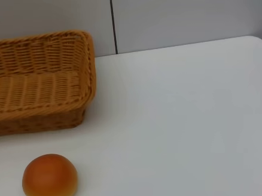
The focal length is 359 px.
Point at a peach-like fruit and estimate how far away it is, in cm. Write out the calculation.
Pixel: (49, 181)
Endpoints: (22, 181), (78, 181)
Size in pixels = 78 - 22 = 56 px
Actual size: about 6.6 cm
Depth = focal length * actual size / size in pixels = 359 * 6.6 / 56 = 42.3 cm
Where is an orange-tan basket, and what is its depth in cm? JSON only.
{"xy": [9, 89], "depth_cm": 60.4}
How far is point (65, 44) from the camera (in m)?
0.600
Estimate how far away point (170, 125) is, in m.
0.528
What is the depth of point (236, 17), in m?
0.634
